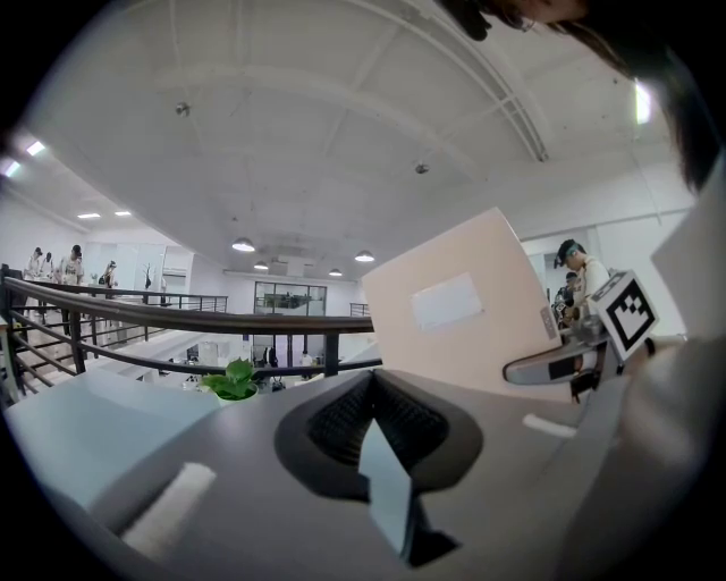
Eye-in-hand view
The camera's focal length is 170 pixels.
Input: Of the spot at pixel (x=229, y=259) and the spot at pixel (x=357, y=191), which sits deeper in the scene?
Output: the spot at pixel (x=229, y=259)
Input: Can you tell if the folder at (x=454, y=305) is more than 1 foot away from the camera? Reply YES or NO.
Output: NO
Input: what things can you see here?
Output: there's a pale pink folder-like item, a black and white marker cube, a green leafy plant, a dark railing, ceiling lamps, some people and the gripper's dark fingers.
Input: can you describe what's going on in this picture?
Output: it's a wide fisheye view from a gripper in a bright white indoor space, with a dark railing and hanging lamps in the background. a pale pink folder-like item with a white label stands up in front, next to another gripper with a black and white marker cube. a few people are standing around in the distance on both sides.
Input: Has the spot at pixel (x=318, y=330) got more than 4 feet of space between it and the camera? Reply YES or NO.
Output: NO
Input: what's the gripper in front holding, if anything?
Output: looks like a thin, pale blue-white flat piece
